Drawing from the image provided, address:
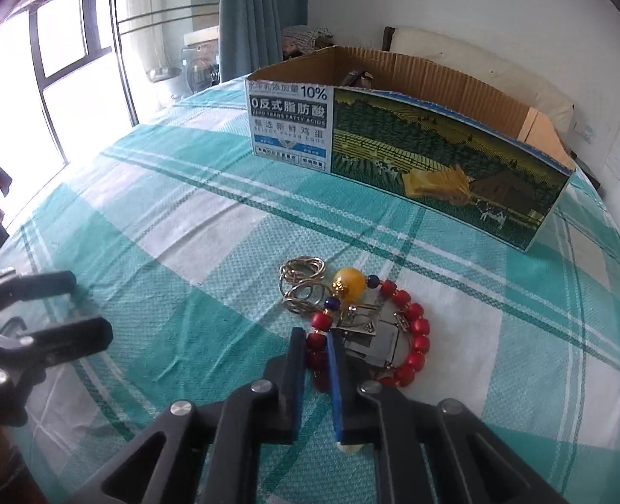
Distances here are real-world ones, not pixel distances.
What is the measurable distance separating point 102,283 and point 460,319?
240mm

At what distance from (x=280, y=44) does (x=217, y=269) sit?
2029 millimetres

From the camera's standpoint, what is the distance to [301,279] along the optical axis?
5.63 inches

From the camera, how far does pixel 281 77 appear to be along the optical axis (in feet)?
0.783

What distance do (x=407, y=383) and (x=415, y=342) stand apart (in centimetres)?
2.1

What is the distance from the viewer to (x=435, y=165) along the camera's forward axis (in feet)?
0.546

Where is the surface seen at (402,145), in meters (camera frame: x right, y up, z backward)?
(0.066, 0.077, -0.169)

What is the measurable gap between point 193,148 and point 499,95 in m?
0.382

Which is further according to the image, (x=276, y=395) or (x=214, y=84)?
(x=214, y=84)

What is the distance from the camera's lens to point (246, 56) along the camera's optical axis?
52.33 inches

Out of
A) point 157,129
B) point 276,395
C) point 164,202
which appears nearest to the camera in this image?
point 276,395

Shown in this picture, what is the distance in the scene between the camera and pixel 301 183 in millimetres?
213

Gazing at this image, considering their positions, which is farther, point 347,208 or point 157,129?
point 157,129

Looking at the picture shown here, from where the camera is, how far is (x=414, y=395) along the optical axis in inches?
4.18

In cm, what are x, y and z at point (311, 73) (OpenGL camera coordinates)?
(0.0, 23.0, -28.2)

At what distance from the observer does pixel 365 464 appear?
85 mm

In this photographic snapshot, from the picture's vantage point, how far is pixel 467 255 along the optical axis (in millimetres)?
164

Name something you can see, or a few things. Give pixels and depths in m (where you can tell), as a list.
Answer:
- amber bead [349,285]: 0.131 m
- red bead bracelet [414,329]
- cardboard box [426,140]: 0.157 m
- small metal clip [369,329]: 0.123 m
